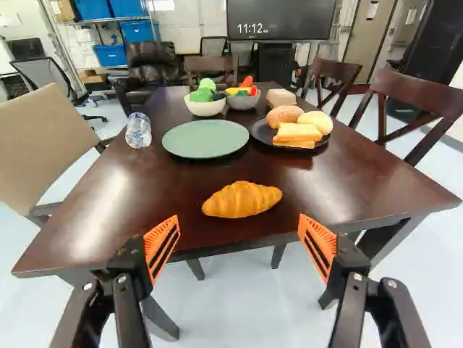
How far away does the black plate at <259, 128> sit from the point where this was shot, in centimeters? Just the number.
59.1
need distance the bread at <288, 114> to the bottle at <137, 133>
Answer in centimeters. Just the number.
46.1
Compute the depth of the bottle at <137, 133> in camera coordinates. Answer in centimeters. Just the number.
47.2
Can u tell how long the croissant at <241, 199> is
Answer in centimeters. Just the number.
13.0
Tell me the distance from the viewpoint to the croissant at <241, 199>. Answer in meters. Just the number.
0.287
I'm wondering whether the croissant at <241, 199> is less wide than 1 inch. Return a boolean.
false
